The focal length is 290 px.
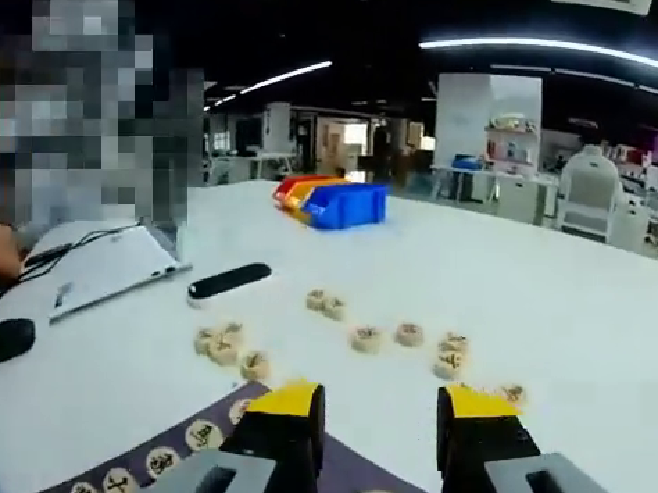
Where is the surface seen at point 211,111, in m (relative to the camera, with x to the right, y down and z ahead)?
(-2.400, -2.596, 5.000)

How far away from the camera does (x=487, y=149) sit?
3139 millimetres

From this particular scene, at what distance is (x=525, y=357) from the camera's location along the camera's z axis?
21.3 centimetres

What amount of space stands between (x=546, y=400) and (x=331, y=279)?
0.297 metres

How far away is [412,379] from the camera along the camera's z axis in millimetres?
213

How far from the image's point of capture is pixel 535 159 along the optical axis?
9.001ft

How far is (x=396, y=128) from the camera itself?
491.3cm

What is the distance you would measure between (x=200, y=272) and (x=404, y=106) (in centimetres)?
540.9

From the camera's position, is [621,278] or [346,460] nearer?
[346,460]

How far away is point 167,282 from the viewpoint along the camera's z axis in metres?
0.386

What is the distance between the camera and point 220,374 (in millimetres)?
223

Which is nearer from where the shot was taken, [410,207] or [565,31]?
[410,207]

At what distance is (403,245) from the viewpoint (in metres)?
0.518

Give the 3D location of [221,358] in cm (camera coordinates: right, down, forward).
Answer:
(-9.9, 9.8, 23.6)

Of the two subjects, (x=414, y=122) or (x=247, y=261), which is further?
(x=414, y=122)

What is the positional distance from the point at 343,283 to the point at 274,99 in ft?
18.161

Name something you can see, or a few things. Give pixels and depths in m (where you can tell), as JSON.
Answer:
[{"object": "remote", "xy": [228, 281], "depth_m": 0.361}, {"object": "mouse", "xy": [13, 339]}, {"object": "loose scatter", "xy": [367, 336], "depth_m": 0.266}]

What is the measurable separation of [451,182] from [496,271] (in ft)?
12.045
